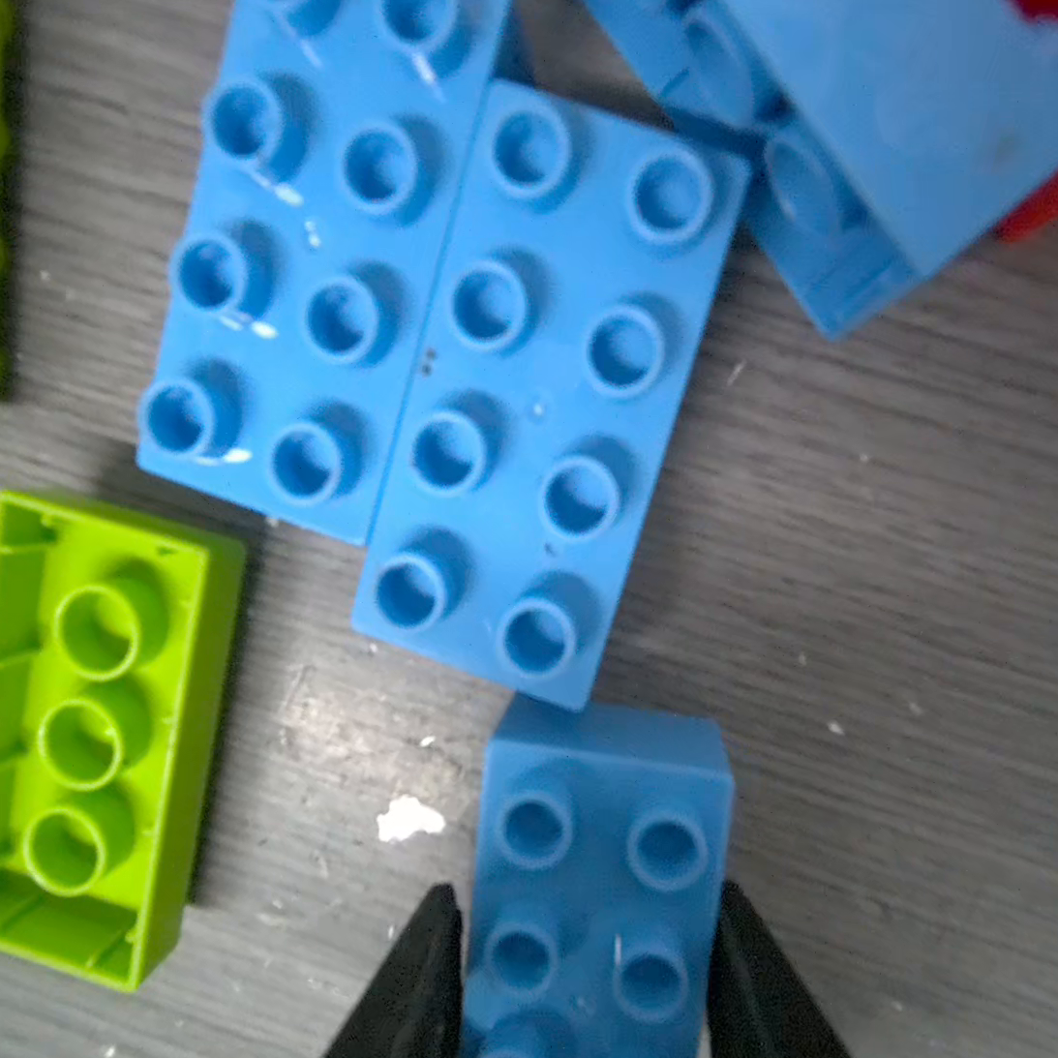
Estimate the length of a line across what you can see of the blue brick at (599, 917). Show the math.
True span ≈ 3.0 cm
Endpoints: (472, 906), (714, 927)
Span in pixels = √((714 - 472)² + (927 - 906)²) = 243 px
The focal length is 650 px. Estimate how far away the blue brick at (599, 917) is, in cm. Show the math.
Depth = focal length · true span / span in pixels = 650 · 3.0 / 243 = 8.0 cm
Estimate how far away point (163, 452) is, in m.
0.077
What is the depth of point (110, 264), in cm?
9.9
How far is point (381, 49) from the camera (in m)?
0.075
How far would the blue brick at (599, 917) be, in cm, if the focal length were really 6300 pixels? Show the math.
Depth = focal length · true span / span in pixels = 6300 · 3.0 / 243 = 77.8 cm
